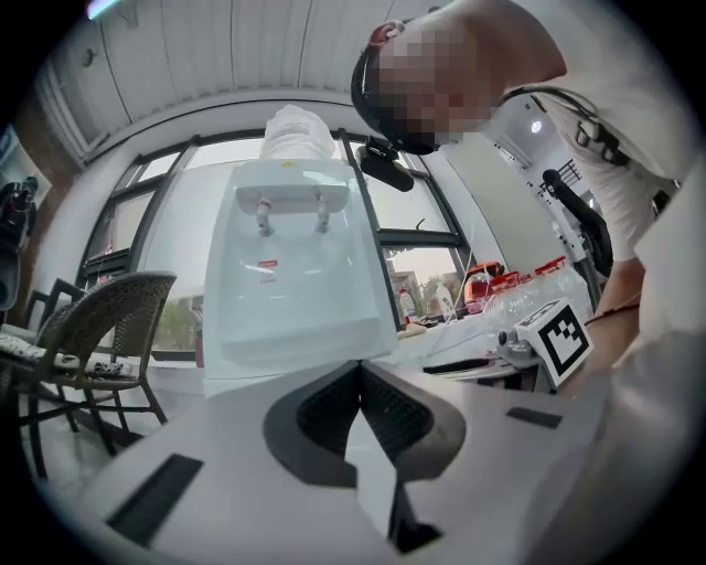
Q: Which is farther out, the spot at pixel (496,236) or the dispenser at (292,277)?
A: the spot at pixel (496,236)
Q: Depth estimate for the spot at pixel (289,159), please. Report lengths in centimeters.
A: ~33 cm
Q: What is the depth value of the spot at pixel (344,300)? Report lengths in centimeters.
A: ~28 cm
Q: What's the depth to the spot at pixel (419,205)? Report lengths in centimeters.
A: ~139 cm
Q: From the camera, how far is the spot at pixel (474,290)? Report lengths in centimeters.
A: ~97 cm
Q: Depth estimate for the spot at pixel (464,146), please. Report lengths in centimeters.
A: ~111 cm
